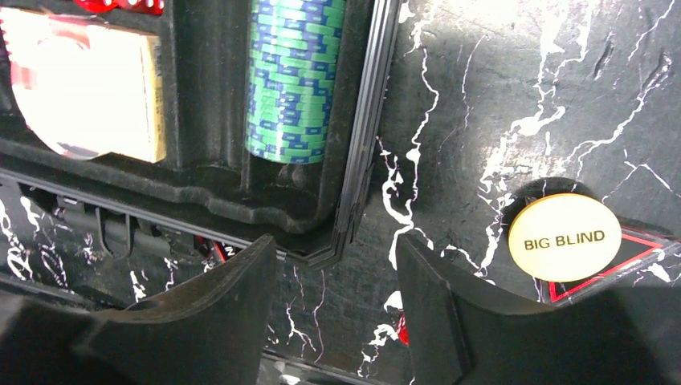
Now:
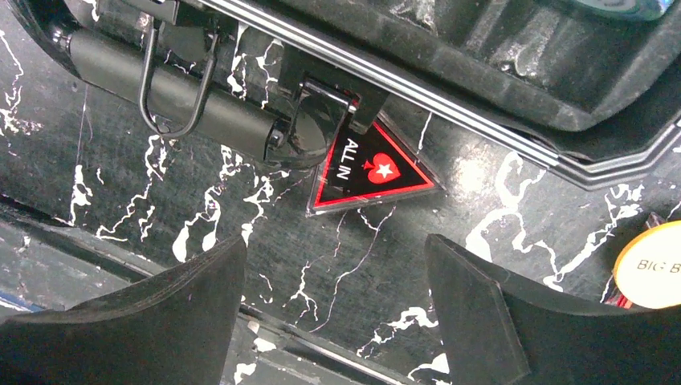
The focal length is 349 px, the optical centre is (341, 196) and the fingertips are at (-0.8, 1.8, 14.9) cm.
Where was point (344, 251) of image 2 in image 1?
[308, 290]
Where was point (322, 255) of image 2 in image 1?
[294, 297]
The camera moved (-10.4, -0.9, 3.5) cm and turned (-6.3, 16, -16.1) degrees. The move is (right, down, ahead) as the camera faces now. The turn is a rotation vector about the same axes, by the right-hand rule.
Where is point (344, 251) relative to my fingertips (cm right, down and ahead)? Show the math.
Same point in image 1: (308, 290)
Lens distortion: small
With the camera's turn undone = (308, 290) rotated by (6.3, -16, 16.1) degrees = (186, 228)
Disparity in x = 186 − 344 = -158 px
Pixels from centre = 186 − 341 = -155 px
Depth = (focal length × move right − pixels from centre × move ahead) / disparity = (349 × (-10.4) − (-155) × 3.5) / (-158) = (-3629.6 − (-542.5)) / (-158) = -3087.1 / (-158) = 19.5 cm
Right of the camera = (x − centre x) × depth / focal length = (344 − 341) × 19.5 / 349 = 0.2 cm
Down from the camera = (y − centre y) × depth / focal length = (251 − 196) × 19.5 / 349 = 3.1 cm
Offset = (right, down, depth) − fingertips = (0.2, 3.1, 19.5) − (-0.8, 1.8, 14.9) = (1.0, 1.3, 4.6) cm
If I closed now, would that point be between the fingertips? no
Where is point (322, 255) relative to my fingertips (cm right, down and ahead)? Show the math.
Same point in image 1: (294, 297)
Lens distortion: small
With the camera's turn undone = (294, 297) rotated by (6.3, -16, 16.1) degrees = (168, 232)
Disparity in x = 168 − 322 = -154 px
Pixels from centre = 168 − 341 = -173 px
Depth = (focal length × move right − pixels from centre × move ahead) / disparity = (349 × (-10.4) − (-173) × 3.5) / (-154) = (-3629.6 − (-605.5)) / (-154) = -3024.1 / (-154) = 19.6 cm
Right of the camera = (x − centre x) × depth / focal length = (322 − 341) × 19.6 / 349 = -1.1 cm
Down from the camera = (y − centre y) × depth / focal length = (255 − 196) × 19.6 / 349 = 3.3 cm
Offset = (right, down, depth) − fingertips = (-1.1, 3.3, 19.6) − (-0.8, 1.8, 14.9) = (-0.3, 1.5, 4.7) cm
If I closed now, would that point be between the fingertips? no
